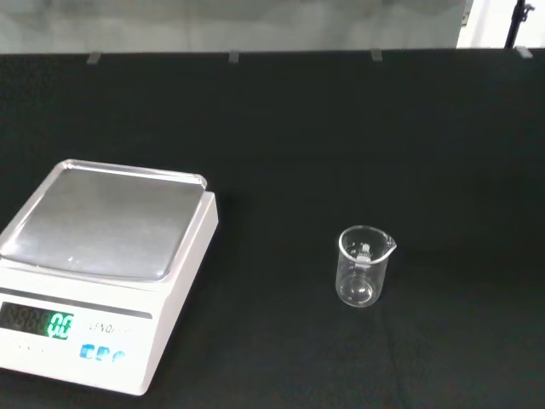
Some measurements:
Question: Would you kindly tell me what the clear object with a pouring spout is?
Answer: It is an empty beaker.

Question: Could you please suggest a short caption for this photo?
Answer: Digital scale and glass beaker on black cloth

Question: Which of the two, the spot at column 8, row 28 or the spot at column 383, row 118, is further from the camera? Answer in a sentence.
Answer: That would be the spot at column 8, row 28.

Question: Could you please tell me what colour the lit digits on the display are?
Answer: The lit digits on the display are green.

Question: Depth to the scale at column 102, row 267, please. Use centimeters. Tell me briefly.
Answer: 51.5 cm.

Question: What distance is the spot at column 86, row 66 from the camera at (centimeters)? Tell me briefly.
Answer: 93.8 cm or so.

